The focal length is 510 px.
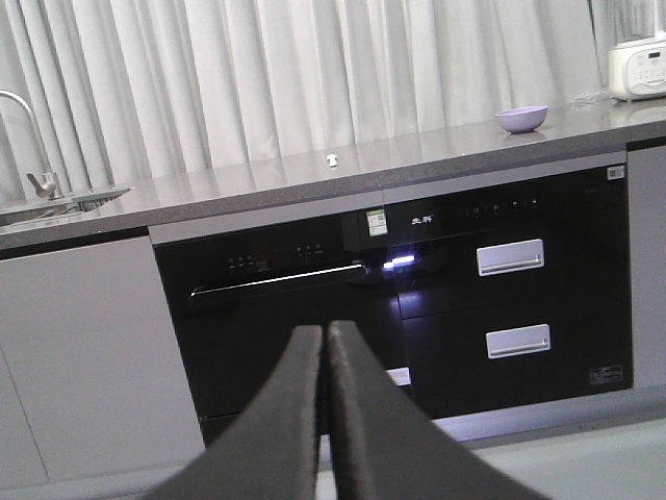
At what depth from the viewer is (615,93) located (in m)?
1.615

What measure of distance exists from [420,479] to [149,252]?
1289mm

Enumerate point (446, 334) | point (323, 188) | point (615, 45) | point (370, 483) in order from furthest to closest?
1. point (615, 45)
2. point (446, 334)
3. point (323, 188)
4. point (370, 483)

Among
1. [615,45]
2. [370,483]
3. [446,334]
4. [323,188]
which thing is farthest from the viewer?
[615,45]

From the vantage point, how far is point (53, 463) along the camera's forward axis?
4.720 ft

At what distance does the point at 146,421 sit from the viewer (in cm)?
140.2

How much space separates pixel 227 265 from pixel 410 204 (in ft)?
1.564

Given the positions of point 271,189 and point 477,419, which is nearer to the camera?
point 271,189

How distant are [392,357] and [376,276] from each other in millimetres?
233

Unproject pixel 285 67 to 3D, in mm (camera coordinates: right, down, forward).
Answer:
(-123, -551, 1776)

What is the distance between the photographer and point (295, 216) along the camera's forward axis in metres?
1.257

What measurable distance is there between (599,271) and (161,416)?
120.0 centimetres

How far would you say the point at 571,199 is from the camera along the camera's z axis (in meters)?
1.254

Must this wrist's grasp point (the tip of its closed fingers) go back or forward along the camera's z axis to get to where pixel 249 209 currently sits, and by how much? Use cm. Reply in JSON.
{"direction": "forward", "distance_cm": 113.3}

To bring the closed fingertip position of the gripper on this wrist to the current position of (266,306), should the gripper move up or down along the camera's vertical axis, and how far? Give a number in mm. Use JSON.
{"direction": "down", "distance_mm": 173}

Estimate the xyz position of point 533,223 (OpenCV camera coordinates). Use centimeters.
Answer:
(51.8, -1.0, 126.9)

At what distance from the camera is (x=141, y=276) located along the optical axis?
4.233 feet

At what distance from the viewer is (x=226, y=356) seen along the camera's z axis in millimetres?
1352

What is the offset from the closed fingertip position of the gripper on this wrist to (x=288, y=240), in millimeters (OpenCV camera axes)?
(-81, 2, 1153)

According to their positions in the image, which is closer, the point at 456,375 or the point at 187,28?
the point at 456,375

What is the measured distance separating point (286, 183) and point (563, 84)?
1137mm

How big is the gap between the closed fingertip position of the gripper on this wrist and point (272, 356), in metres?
1.278

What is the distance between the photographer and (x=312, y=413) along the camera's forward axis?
81mm

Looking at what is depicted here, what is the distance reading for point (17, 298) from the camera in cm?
129.9

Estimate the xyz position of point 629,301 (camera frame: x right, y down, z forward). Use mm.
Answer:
(783, 189, 1324)

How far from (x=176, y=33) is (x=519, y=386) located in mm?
1553

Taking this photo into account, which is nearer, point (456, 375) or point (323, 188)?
point (323, 188)
